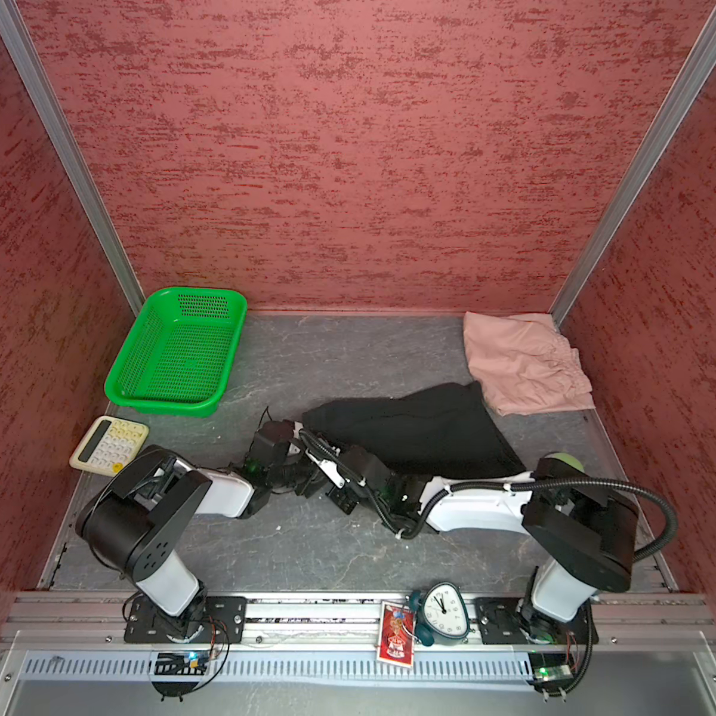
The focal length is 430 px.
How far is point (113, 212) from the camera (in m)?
1.024
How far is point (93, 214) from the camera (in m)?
0.996
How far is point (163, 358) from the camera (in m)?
1.126
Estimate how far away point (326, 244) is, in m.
1.081
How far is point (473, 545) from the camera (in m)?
0.848
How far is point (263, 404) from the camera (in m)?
1.047
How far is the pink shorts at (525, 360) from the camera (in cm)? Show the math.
Edges: (472, 365), (578, 356)
Actual span ≈ 27.1 cm
Span in the image = √((578 − 472)² + (365 − 356)²) = 106 px
Depth = focal length × actual span / span in the image = 430 × 27.1 / 106 = 109.9 cm
